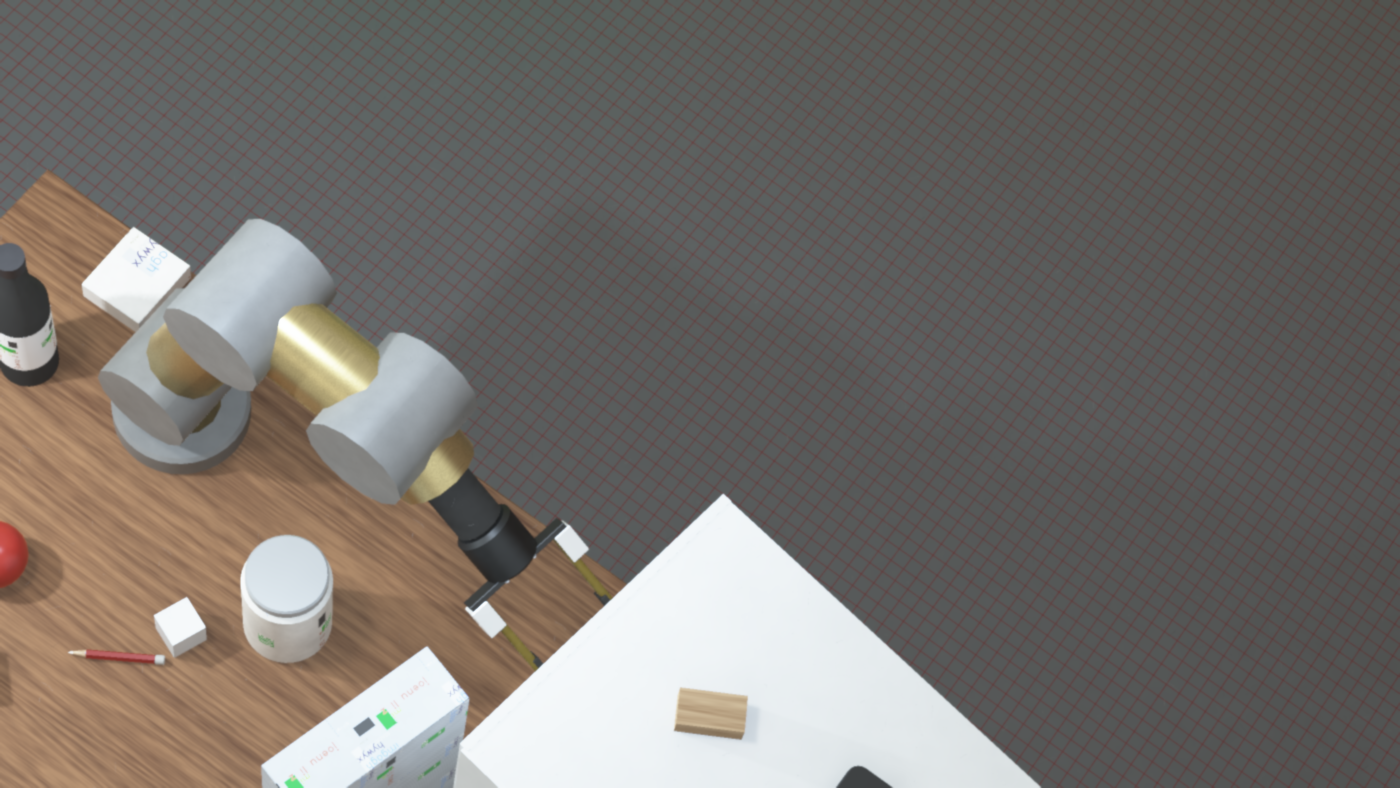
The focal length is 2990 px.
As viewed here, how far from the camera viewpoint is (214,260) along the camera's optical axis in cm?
266.0

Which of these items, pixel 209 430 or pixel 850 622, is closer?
pixel 850 622

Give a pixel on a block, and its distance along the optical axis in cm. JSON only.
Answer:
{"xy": [180, 627], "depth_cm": 289.8}

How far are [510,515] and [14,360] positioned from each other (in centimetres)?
57.3

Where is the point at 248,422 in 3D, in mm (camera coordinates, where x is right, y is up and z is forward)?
(-456, -29, 3016)

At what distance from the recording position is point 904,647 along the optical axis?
3998 millimetres

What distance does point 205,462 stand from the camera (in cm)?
298.5

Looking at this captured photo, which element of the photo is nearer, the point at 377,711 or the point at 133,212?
the point at 377,711

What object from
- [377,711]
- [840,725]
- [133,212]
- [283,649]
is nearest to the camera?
[840,725]

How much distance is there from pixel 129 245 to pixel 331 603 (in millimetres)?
463

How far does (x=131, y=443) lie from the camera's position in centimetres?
297.4

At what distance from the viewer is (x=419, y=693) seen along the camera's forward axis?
8.558 ft

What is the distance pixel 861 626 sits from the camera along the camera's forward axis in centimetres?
247.7

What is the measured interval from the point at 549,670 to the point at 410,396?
33.4cm

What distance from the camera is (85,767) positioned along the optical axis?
286.7 cm

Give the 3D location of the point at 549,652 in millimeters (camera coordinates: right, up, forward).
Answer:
(-150, -257, 2971)

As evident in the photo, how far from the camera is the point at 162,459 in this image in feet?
9.75

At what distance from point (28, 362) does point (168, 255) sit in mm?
192
